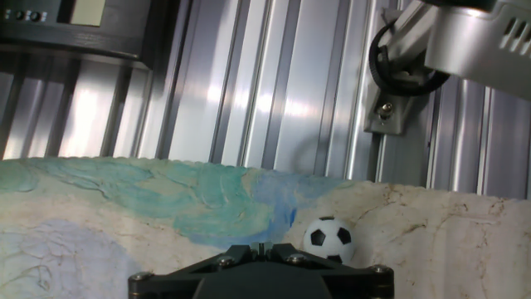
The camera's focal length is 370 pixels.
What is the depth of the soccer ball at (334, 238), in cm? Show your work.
Actual size ≈ 3.1 cm
Endpoints: (306, 231), (354, 244)
Size in the image = sqrt((354 - 306)^2 + (244 - 231)^2) = 50 px
Distance from the camera = focal length * actual size / size in the image = 370 * 3.1 / 50 = 22.9 cm
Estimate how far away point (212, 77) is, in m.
0.288
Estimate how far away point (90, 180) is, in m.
0.271
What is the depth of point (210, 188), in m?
0.274
